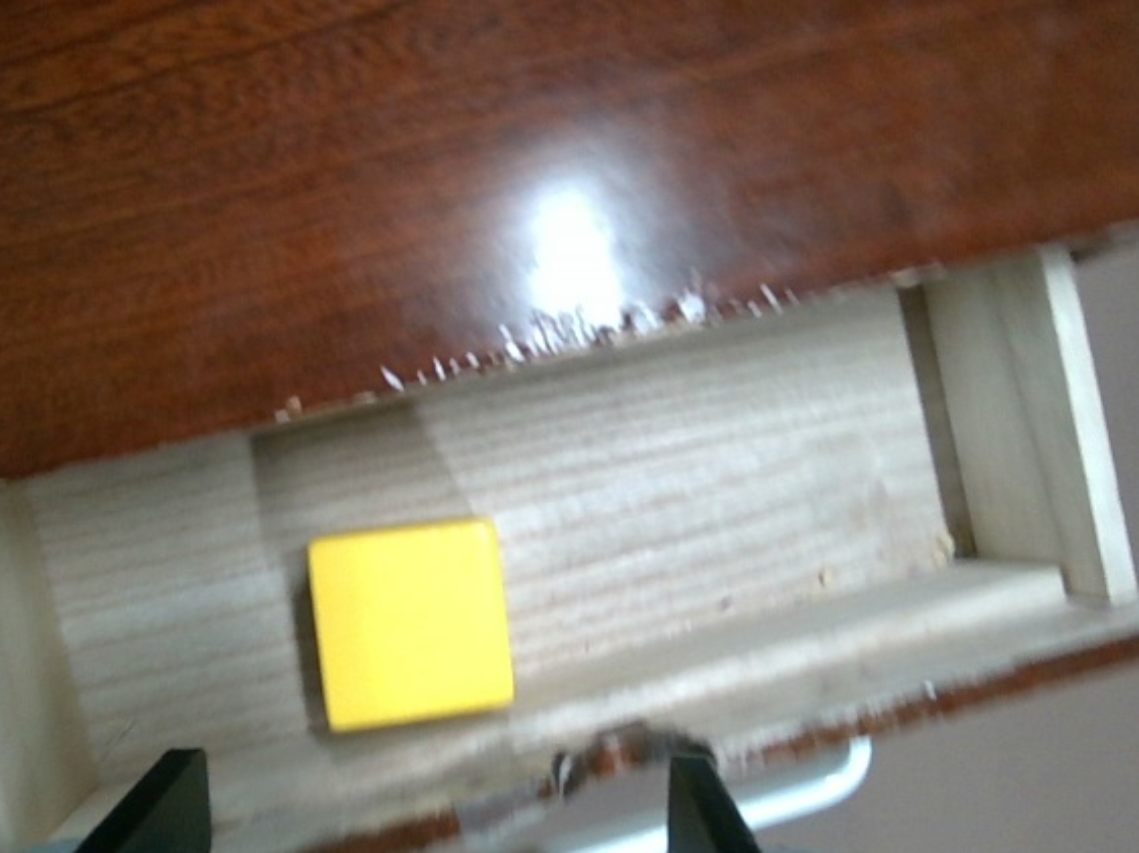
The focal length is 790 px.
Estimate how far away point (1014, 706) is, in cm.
29.9
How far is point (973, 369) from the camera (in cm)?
25.4
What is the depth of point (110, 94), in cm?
16.0
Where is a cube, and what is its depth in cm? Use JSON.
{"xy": [410, 623], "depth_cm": 20.1}
